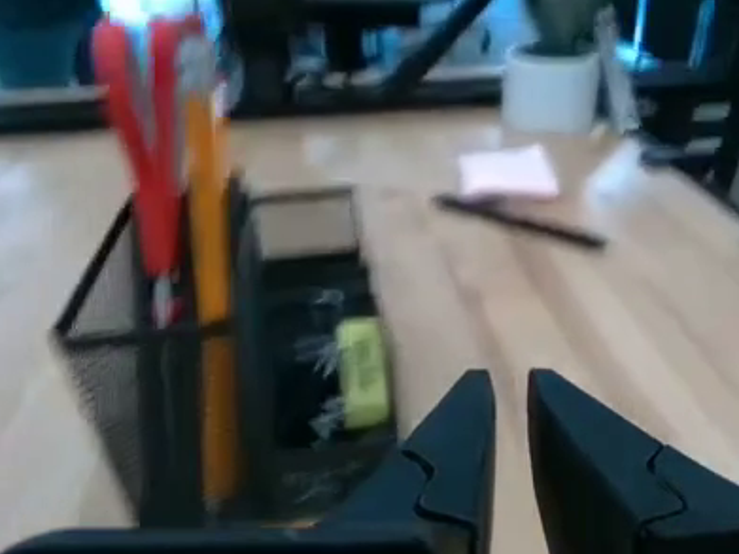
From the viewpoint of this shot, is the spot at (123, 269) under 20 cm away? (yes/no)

no

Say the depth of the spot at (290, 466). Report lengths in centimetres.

23.4 cm

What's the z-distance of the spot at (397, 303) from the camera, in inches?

14.7 in

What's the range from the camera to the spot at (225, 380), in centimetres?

22.1 cm

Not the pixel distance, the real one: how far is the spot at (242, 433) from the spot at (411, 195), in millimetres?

308 mm

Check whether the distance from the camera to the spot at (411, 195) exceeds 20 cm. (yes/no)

yes

